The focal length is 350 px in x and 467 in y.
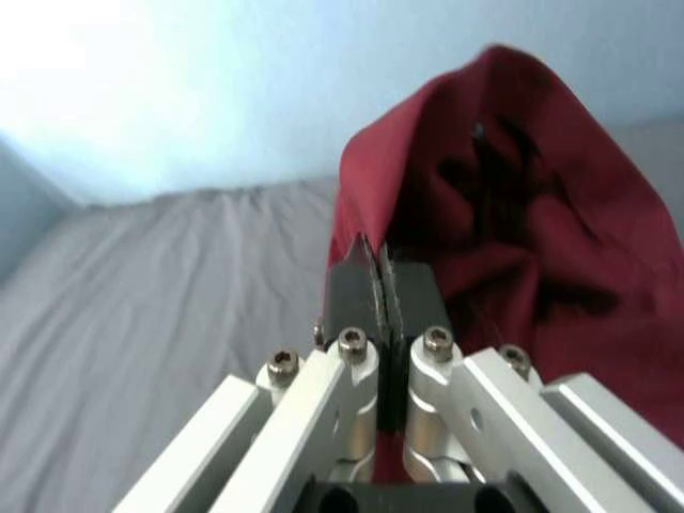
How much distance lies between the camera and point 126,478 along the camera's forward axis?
0.369 metres

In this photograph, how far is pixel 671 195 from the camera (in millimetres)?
330

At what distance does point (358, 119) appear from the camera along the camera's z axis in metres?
0.553

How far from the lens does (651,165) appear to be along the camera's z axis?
36.0cm

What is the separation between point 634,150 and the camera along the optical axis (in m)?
0.382

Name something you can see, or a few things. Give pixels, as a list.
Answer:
- cloth [513, 214]
